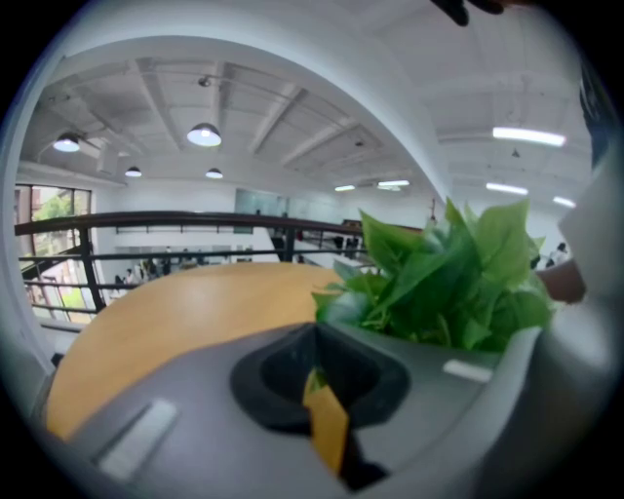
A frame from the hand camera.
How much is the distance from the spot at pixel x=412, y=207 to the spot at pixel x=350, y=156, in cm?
317.1

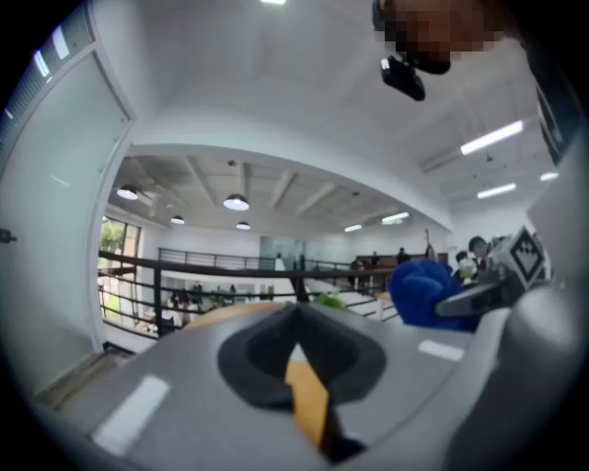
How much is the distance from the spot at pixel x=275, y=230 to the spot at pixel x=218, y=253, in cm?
302.3

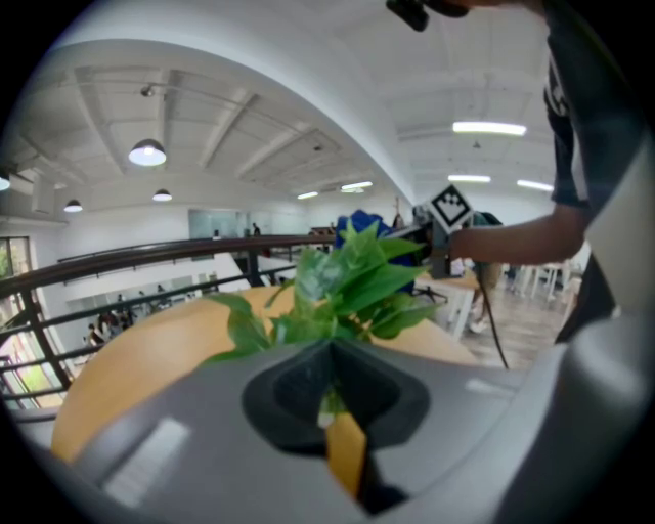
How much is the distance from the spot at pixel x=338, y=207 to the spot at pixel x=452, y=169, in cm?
471.9

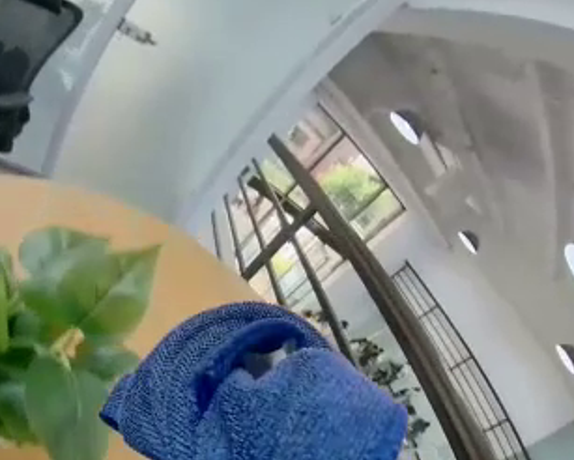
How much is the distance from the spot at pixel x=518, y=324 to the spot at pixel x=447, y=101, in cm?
414.6

